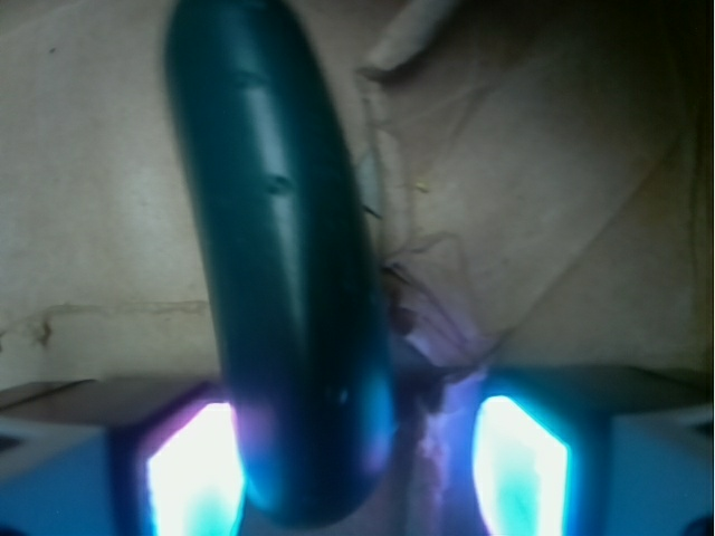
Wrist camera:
How far does the point at column 104, row 25 lie from the point of view of this shot? Answer: 6.5 cm
How far does the point at column 21, row 79 lie from the point of view of this shot? Answer: 6.6 cm
How far does the point at column 111, row 260 lie from the point of view of this shot? Answer: 6.5 cm
How far does the point at column 449, row 195 lie from the point of view of this shot? Answer: 6.2 cm
How far does the point at column 465, row 154 lie from the point of view of this shot? Answer: 6.1 cm
How far does the point at column 141, row 290 lie from the point of view of this shot? Answer: 6.5 cm
In this picture, how far from the camera is the point at column 631, row 355? Answer: 6.0 cm
